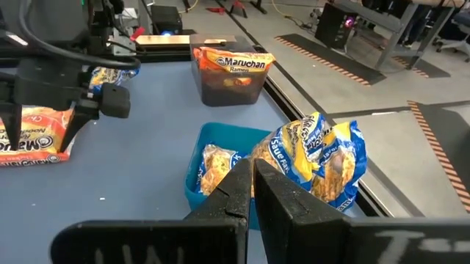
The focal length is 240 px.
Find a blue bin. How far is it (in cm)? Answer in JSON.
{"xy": [233, 138], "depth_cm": 35.1}
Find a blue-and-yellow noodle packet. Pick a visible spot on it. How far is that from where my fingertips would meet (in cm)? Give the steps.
Where the fingertips would meet: pixel (257, 172), depth ≈ 10.9 cm
Blue-and-yellow noodle packet: pixel (317, 154), depth ≈ 28.5 cm
Ahead = object depth - fingertip depth = 28.5 - 10.9 = 17.6 cm
Right of the fingertips ≈ 8.8 cm
Down from the fingertips ≈ 0.9 cm
Distance = √(ahead² + right² + down²) = √(17.6² + 8.8² + 0.9²) = 19.7 cm
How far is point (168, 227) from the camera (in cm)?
3.5
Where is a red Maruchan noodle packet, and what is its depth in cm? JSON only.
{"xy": [45, 122], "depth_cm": 34.4}
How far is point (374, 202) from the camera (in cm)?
33.7
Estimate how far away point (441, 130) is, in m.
1.998
